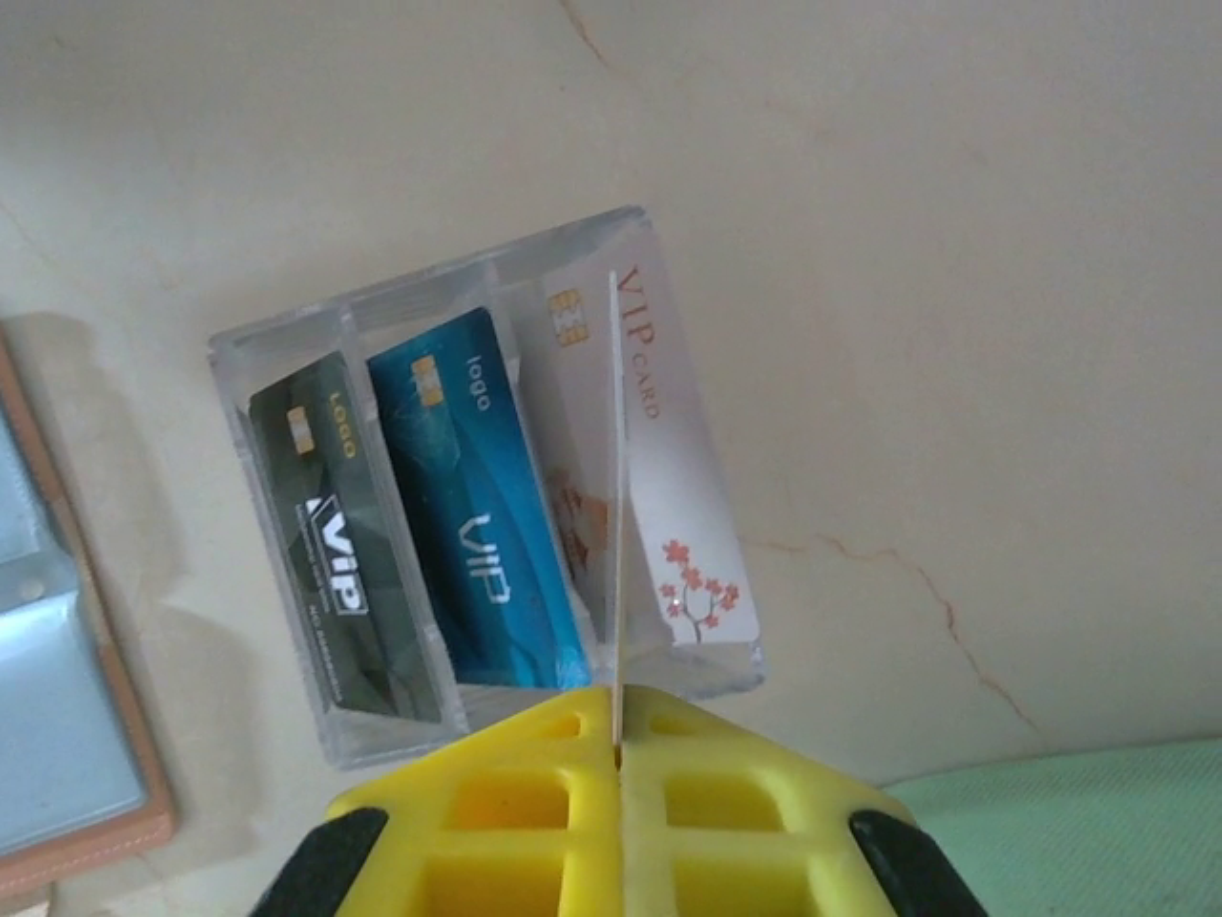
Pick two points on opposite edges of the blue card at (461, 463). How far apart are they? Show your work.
Physical size ~ 8.3 cm
Edge pixels: (426, 333), (524, 687)
Apparent size = sqrt((524 - 426)**2 + (687 - 333)**2) = 367 px
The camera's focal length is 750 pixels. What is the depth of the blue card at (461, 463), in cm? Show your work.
Depth = focal length * physical size / apparent size = 750 * 8.3 / 367 = 17.0 cm
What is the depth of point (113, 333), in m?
0.205
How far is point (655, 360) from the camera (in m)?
0.154
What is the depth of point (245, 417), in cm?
20.3
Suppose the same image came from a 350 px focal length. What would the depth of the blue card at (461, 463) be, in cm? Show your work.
Depth = focal length * physical size / apparent size = 350 * 8.3 / 367 = 7.9 cm
